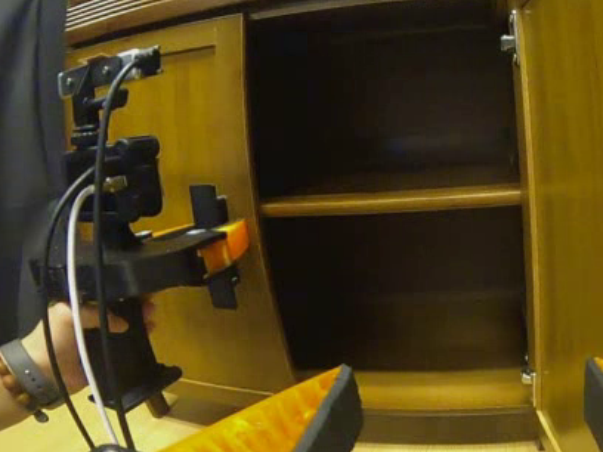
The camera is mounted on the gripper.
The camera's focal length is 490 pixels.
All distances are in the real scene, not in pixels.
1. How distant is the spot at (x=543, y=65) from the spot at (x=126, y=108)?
46.2 centimetres
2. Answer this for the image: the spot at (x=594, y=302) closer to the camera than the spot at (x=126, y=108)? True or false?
true
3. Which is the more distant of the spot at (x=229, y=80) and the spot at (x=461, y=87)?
the spot at (x=461, y=87)
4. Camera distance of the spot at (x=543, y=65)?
28.3 centimetres
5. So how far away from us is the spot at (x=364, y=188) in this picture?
54.8 centimetres
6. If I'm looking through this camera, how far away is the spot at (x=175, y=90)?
50.6 centimetres
